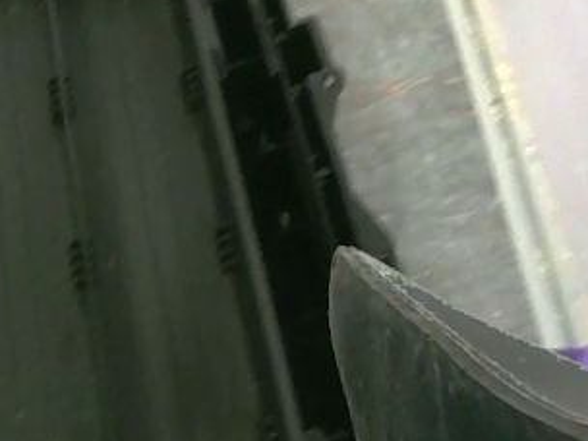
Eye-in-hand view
The distance between the lens and the spot at (494, 124) is 62 centimeters.
From the lens, the spot at (89, 49) is about 33 centimeters away.
Between the spot at (368, 267) and the spot at (244, 289), the object deeper in the scene is the spot at (244, 289).
The Euclidean distance from the spot at (244, 289) to the spot at (494, 124) measures 37 centimeters.
Judging by eye, the spot at (254, 393) is 28 centimeters from the camera.
The distance from the camera to the spot at (461, 217) comes out to 57 centimeters.
